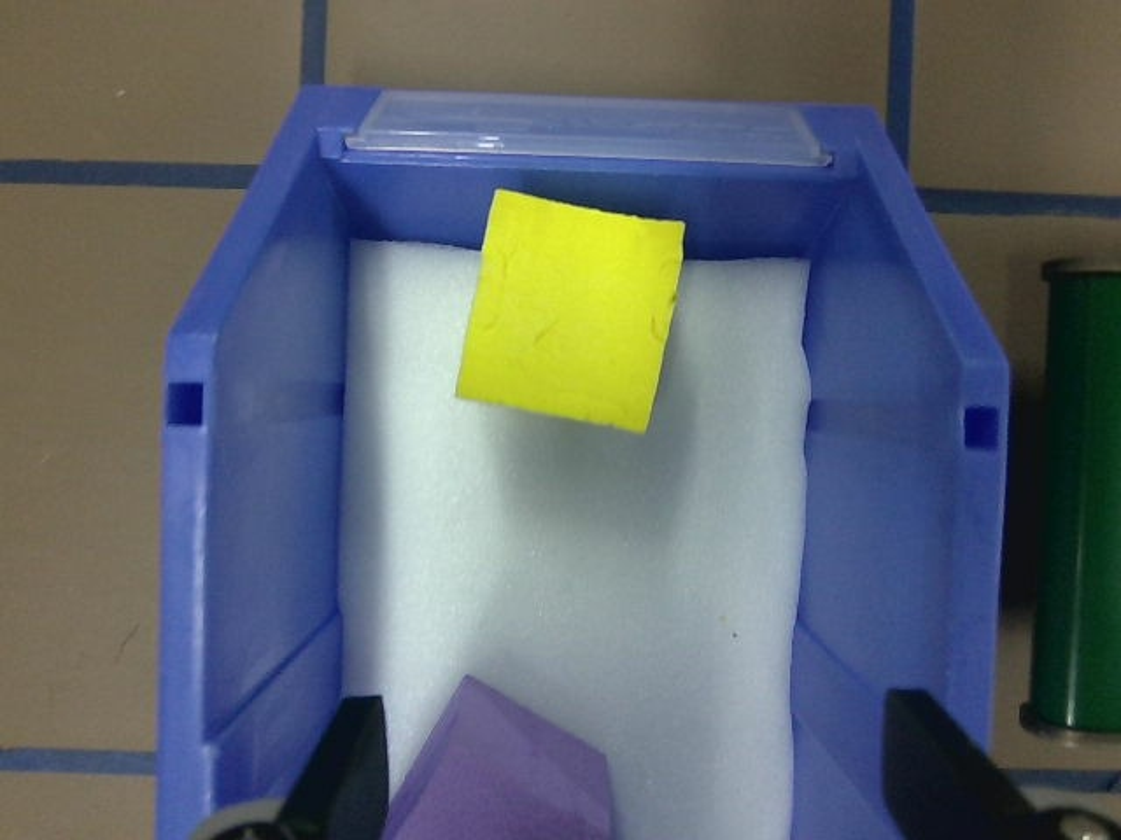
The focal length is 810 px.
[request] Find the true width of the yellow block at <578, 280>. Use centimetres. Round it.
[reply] Approx. 6 centimetres.
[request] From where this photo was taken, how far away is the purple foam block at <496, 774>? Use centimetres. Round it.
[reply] Approx. 24 centimetres.
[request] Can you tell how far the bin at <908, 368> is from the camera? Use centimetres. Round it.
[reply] Approx. 22 centimetres.
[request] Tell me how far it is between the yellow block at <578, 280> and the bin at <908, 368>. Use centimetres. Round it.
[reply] Approx. 9 centimetres.
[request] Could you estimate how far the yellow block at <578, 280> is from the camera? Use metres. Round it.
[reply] Approx. 0.24 metres.
